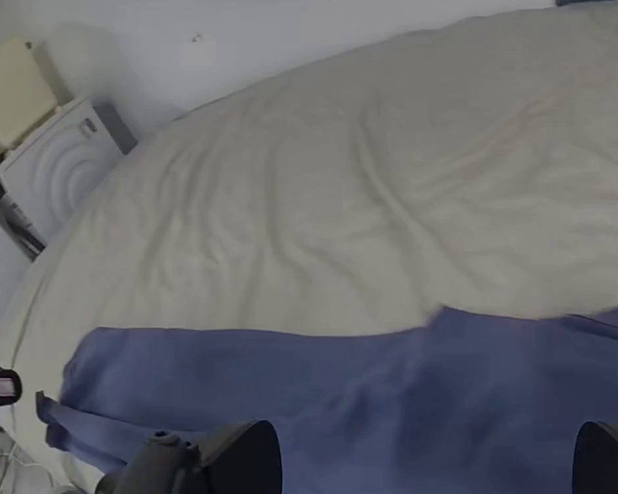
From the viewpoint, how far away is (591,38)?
472mm

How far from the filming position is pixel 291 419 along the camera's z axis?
25.9 cm

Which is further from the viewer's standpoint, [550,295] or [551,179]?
[551,179]

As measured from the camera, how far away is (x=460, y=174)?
0.37 m

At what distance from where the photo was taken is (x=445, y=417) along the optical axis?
19.9 cm

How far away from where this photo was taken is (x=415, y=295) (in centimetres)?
29.1

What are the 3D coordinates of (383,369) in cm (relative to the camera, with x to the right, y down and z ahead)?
(5.0, 8.7, 25.2)

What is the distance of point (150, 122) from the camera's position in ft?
5.34

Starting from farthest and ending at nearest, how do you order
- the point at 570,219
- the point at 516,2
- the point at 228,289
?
the point at 516,2
the point at 228,289
the point at 570,219

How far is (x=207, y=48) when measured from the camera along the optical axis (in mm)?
1279

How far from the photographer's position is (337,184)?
465 millimetres

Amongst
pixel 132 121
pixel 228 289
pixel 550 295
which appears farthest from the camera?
pixel 132 121

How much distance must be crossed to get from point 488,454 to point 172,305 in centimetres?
39.6

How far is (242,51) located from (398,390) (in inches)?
52.25

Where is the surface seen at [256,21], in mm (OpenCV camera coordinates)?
(-226, -756, 1151)

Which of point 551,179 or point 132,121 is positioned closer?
point 551,179

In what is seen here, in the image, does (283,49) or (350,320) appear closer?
(350,320)

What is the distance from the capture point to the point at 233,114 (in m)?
1.00

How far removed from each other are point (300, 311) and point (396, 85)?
0.48 meters

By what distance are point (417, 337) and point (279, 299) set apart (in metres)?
0.16

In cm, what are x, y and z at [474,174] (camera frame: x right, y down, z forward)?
(16.9, -7.8, 35.7)

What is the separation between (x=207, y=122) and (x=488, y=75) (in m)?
0.81

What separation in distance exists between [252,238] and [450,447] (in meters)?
0.34
